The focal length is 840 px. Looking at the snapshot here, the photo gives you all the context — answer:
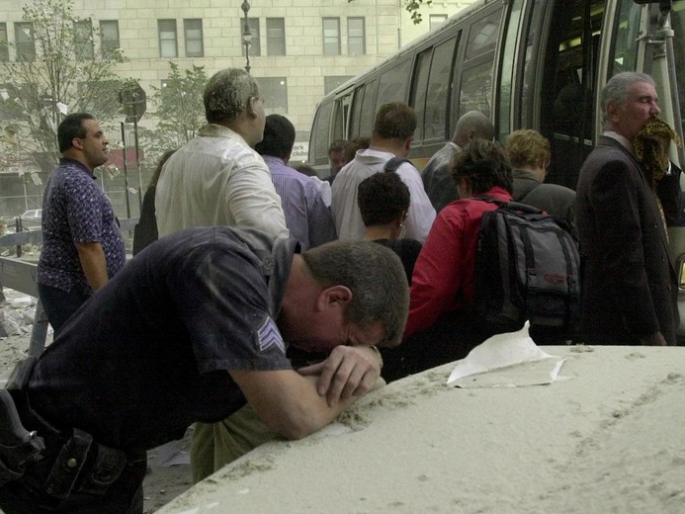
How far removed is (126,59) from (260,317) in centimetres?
4495

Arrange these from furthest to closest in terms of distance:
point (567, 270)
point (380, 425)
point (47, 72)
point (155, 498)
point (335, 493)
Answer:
point (47, 72), point (155, 498), point (567, 270), point (380, 425), point (335, 493)

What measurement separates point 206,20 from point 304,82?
7.51 meters

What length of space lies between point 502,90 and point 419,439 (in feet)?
19.6

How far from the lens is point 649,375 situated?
222 centimetres

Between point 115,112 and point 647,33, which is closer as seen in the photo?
point 647,33

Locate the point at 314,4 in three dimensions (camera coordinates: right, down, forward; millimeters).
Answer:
(-1786, -16299, 54718)

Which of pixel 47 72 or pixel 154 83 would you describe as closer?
pixel 47 72

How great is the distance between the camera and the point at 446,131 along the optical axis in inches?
366

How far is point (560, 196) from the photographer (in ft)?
16.5

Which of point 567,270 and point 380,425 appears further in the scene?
point 567,270

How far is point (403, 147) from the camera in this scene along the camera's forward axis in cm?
566

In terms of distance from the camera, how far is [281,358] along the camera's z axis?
1982mm

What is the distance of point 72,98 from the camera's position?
42.6m

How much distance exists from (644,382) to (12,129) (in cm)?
3856

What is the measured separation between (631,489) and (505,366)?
3.11ft

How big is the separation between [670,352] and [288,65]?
53.4m

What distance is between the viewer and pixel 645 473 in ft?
4.77

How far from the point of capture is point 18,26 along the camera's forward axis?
52.3 meters

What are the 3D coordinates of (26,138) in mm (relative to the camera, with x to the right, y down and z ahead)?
(-17794, -6638, 47553)

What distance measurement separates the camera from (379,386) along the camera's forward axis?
2330mm

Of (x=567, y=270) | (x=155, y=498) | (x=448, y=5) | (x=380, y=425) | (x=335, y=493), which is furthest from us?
(x=448, y=5)

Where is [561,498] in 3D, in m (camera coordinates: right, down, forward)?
(0.39, 0.43, 1.49)
